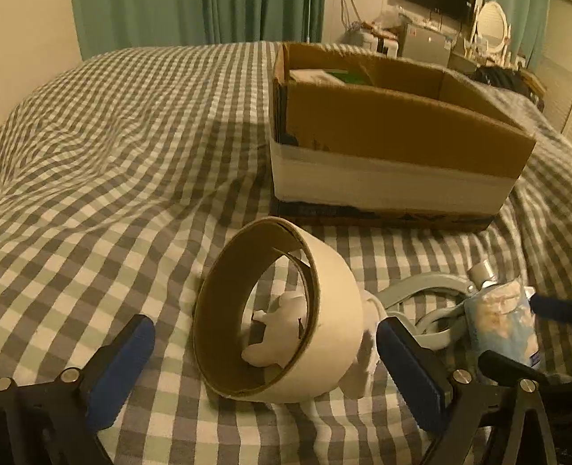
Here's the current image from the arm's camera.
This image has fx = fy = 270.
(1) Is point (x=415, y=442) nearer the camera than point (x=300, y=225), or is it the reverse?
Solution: Point (x=415, y=442).
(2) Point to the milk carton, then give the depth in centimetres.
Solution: This image doesn't seem to have a milk carton in it.
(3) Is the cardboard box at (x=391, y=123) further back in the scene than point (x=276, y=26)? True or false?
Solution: False.
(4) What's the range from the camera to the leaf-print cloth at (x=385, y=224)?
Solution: I'd need a view that shows the leaf-print cloth, and this one doesn't.
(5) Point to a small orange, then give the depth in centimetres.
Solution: I can't see the small orange here.
